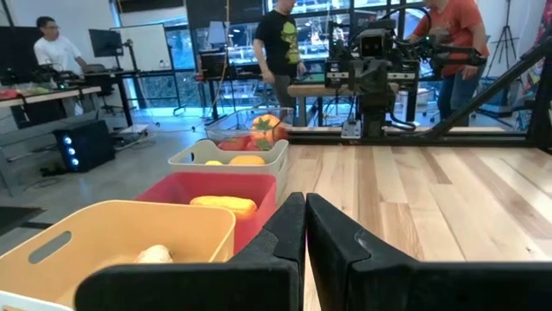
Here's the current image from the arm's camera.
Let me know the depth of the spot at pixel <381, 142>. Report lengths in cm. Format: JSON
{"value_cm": 71.9}
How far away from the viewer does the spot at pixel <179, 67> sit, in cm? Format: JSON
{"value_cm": 445.7}
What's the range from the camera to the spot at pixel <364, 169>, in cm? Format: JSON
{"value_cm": 58.6}
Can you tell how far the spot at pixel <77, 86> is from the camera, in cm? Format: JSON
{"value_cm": 342.2}
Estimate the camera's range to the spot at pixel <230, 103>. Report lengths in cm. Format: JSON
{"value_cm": 439.0}
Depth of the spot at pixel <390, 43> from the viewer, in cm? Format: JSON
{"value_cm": 53.3}
